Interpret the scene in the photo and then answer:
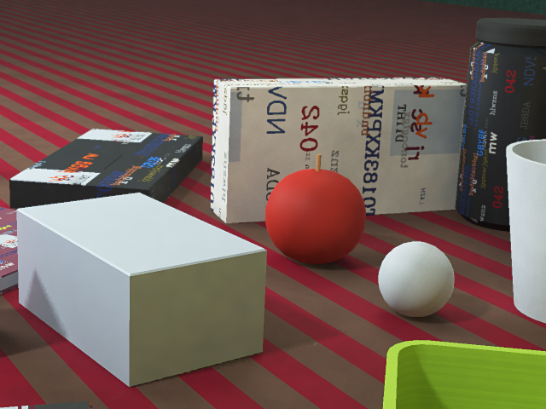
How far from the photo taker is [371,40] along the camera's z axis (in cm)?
201.7

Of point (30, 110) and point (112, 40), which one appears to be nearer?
point (30, 110)

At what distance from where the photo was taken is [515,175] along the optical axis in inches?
20.23

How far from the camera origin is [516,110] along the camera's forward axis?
0.66 meters

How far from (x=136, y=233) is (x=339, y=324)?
0.383 ft

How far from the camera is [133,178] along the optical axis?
69.9 cm

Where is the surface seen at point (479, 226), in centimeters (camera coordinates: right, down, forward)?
(14.7, 1.5, 69.7)

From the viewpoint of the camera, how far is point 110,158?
759 mm

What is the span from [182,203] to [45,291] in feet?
0.81

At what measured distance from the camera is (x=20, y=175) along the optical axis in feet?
2.27

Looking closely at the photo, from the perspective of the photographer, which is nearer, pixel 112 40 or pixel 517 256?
pixel 517 256

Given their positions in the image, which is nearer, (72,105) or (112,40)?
(72,105)

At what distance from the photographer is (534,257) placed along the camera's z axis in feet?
1.69

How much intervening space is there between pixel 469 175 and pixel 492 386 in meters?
0.33

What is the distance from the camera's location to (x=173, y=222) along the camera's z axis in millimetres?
488

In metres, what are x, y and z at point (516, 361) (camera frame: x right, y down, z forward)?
(0.094, 0.061, 0.379)

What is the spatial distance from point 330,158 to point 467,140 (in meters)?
0.10
